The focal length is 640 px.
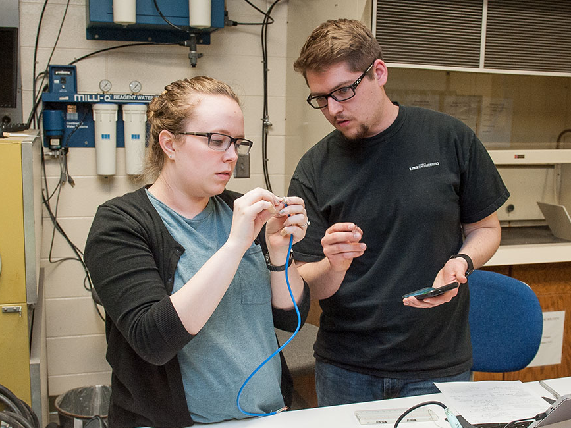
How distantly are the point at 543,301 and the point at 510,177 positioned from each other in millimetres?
644

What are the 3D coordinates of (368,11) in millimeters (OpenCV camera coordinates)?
(321, -782, 2473)

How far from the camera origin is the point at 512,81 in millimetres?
3113

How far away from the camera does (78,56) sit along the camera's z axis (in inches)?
108

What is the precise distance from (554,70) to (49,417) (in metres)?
2.75

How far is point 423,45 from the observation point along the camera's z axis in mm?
2594

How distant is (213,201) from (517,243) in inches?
75.6

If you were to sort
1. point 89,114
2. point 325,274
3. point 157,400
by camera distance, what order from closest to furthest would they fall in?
point 157,400
point 325,274
point 89,114

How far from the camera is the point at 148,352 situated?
3.72 feet

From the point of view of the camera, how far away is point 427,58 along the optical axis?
8.56ft

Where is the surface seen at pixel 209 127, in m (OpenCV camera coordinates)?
(-0.15, -0.17, 1.24)

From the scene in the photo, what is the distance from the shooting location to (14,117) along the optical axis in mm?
2712

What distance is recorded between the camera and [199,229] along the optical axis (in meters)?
1.30

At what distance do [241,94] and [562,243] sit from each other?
63.7 inches

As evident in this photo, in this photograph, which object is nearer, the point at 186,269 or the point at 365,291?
the point at 186,269

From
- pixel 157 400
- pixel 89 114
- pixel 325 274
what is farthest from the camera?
pixel 89 114

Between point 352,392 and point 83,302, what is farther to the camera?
point 83,302

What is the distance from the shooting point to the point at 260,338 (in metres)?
1.31

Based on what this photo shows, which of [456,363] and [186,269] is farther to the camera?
[456,363]

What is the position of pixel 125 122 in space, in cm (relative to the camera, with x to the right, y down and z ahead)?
(-69, -39, 276)

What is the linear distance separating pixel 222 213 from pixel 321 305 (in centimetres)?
44

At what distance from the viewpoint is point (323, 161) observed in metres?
1.68

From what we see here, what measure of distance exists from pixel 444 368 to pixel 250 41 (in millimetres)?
1904
